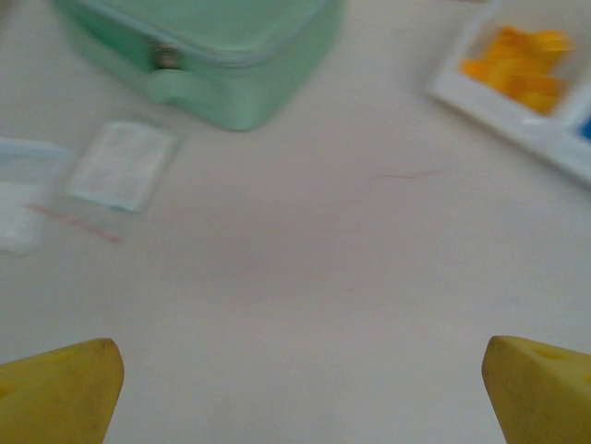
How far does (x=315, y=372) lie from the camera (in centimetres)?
26.2

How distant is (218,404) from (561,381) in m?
0.23

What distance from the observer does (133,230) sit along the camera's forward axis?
30.2cm

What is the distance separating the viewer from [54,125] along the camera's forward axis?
1.126ft

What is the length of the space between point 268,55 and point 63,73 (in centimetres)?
23.5

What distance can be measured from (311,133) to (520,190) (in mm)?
210

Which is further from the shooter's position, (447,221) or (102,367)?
(447,221)

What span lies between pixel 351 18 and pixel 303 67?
14.2 cm

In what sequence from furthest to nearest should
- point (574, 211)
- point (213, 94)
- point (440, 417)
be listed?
point (574, 211), point (213, 94), point (440, 417)

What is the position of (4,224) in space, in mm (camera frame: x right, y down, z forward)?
(-237, 2, 292)

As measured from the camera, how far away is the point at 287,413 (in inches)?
9.79

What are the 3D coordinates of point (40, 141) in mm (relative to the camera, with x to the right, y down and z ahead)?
(-238, -75, 334)

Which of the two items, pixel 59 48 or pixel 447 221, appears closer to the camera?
pixel 447 221

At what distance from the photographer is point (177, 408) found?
245mm

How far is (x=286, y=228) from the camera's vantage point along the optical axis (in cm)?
31.3

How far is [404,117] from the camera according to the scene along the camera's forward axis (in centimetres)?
38.1

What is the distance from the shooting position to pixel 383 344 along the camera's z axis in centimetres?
27.4
